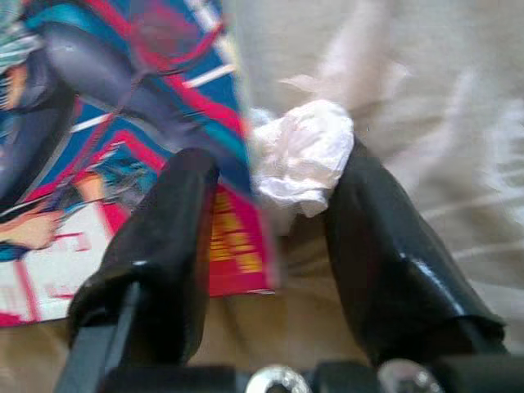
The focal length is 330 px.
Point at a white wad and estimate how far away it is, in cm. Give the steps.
Location: (302, 156)
Edges: (255, 185), (354, 143)
Span in pixels = sqrt((354 - 255)^2 + (185 - 143)^2) = 108 px
True span ≈ 2.8 cm
Distance from the camera = focal length * true span / span in pixels = 330 * 2.8 / 108 = 8.6 cm
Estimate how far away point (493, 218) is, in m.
0.085
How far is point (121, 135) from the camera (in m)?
0.107
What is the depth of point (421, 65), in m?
0.085
